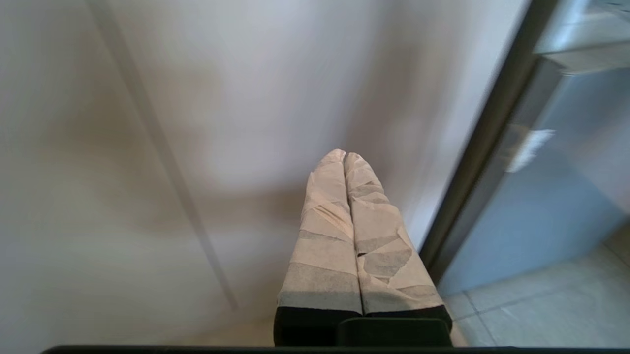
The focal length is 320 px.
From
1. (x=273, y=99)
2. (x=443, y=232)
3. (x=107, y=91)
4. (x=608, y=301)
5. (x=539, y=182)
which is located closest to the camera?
(x=107, y=91)

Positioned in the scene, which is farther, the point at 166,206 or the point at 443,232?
the point at 443,232

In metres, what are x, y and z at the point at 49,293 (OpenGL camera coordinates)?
(-0.498, -0.218, -0.617)

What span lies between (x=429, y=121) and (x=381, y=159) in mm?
105

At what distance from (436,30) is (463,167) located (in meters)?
0.361

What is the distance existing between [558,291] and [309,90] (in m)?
1.128

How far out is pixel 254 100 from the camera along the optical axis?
43.8cm

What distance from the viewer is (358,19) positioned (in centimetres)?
39.5

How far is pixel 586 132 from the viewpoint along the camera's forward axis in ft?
1.838

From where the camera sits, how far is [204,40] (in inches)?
14.37

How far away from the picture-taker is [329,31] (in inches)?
15.58

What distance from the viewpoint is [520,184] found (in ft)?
2.065

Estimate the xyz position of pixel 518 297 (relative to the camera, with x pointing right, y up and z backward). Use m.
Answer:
(0.668, -0.383, -1.042)

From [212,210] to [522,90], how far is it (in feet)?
1.845

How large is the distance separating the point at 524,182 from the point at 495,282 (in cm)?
59.2

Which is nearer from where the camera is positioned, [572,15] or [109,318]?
[572,15]

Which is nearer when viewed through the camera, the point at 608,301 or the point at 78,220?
the point at 78,220

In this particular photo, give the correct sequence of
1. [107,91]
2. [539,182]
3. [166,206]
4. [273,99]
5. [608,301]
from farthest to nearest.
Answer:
[608,301]
[539,182]
[166,206]
[273,99]
[107,91]

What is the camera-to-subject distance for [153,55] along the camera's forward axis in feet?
1.190

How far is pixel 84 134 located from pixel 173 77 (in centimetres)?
13.9

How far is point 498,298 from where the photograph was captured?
1041mm

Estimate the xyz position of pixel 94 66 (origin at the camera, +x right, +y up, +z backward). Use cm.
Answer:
(-23.7, 12.4, -35.4)

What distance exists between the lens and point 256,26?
1.212 ft
